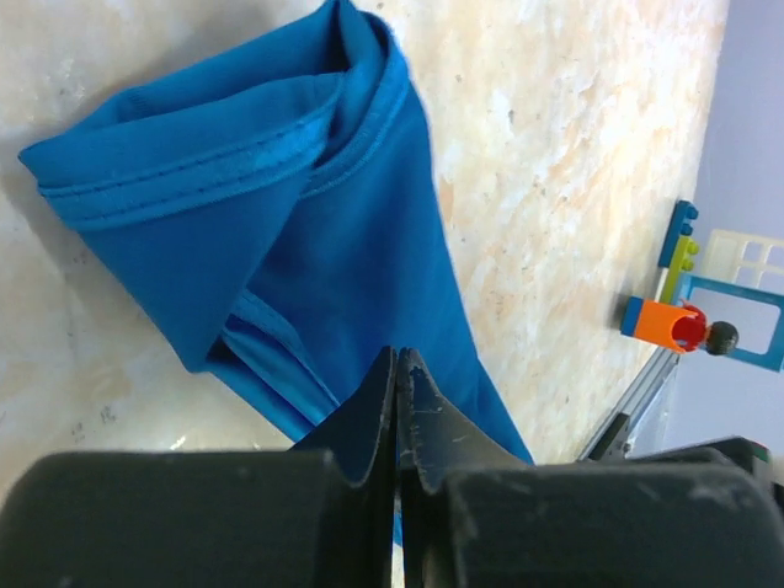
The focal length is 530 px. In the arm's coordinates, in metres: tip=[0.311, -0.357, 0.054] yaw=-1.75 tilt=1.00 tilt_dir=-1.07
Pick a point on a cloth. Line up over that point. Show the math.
Cloth: at (239, 185)
Spot straight below the gripper: (307, 329)
Error right in the image ≈ -0.046 m
Error up in the image ≈ 0.053 m
Image right, in the arm's axes = (cos(yaw), sin(yaw)) = (cos(-1.75), sin(-1.75)) = (-0.178, -0.984)
Image up, in the arm's axes = (-sin(yaw), cos(yaw)) = (0.984, -0.178)
Move = error right * image right + error up * image up = -0.046 * (-0.178, -0.984) + 0.053 * (0.984, -0.178) = (0.060, 0.036) m
Goal = tip + move = (0.311, -0.357) + (0.060, 0.036) = (0.371, -0.321) m
Distance to move = sqrt(0.060^2 + 0.036^2) = 0.070 m
Lined up before moving (within 0.02 m)? 0.070 >= 0.02, so no
